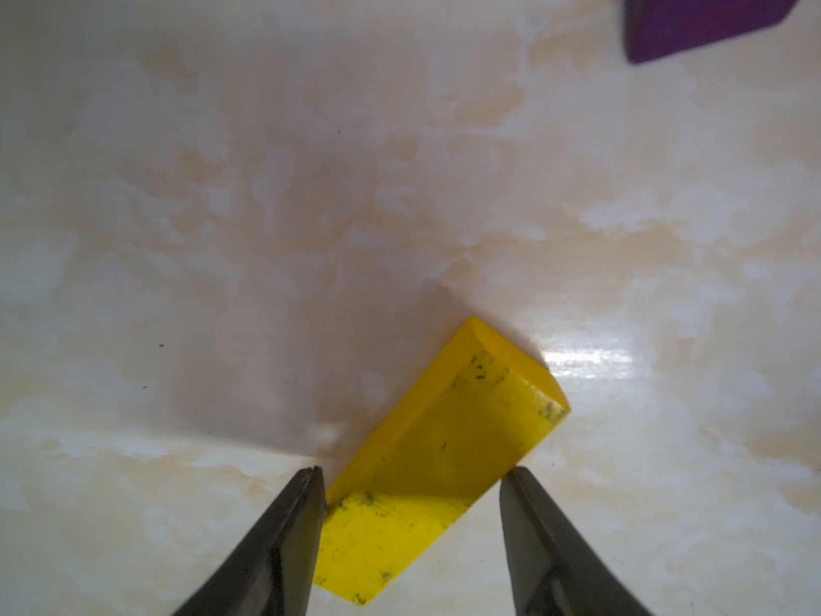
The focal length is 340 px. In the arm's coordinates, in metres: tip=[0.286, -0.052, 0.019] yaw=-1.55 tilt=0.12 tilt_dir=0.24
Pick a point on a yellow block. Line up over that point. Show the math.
Yellow block: pixel (484, 403)
Spot straight below the gripper: (408, 489)
Error right in the picture: about 0.018 m
Error up in the picture: about 0.031 m
Picture right, in the arm's axes = (cos(yaw), sin(yaw)) = (cos(-1.55), sin(-1.55)) = (0.021, -1.000)
Picture up, in the arm's axes = (-sin(yaw), cos(yaw)) = (1.000, 0.021)
Move = error right * picture right + error up * picture up = 0.018 * (0.021, -1.000) + 0.031 * (1.000, 0.021) = (0.031, -0.017) m
Target = tip + move = (0.286, -0.052) + (0.031, -0.017) = (0.317, -0.069) m
Length of the move = sqrt(0.031^2 + (-0.017)^2) = 0.035 m
Lined up already (within 0.02 m)? 0.035 >= 0.02, so no
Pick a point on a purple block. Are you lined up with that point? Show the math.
Purple block: pixel (669, 26)
Spot straight below the gripper: (408, 489)
Error right in the picture: about 0.047 m
Error up in the picture: about 0.100 m
Picture right, in the arm's axes = (cos(yaw), sin(yaw)) = (cos(-1.55), sin(-1.55)) = (0.021, -1.000)
Picture up, in the arm's axes = (-sin(yaw), cos(yaw)) = (1.000, 0.021)
Move = error right * picture right + error up * picture up = 0.047 * (0.021, -1.000) + 0.100 * (1.000, 0.021) = (0.101, -0.045) m
Target = tip + move = (0.286, -0.052) + (0.101, -0.045) = (0.387, -0.097) m
Length of the move = sqrt(0.101^2 + (-0.045)^2) = 0.111 m
Lined up (within 0.02 m)? 0.111 >= 0.02, so no
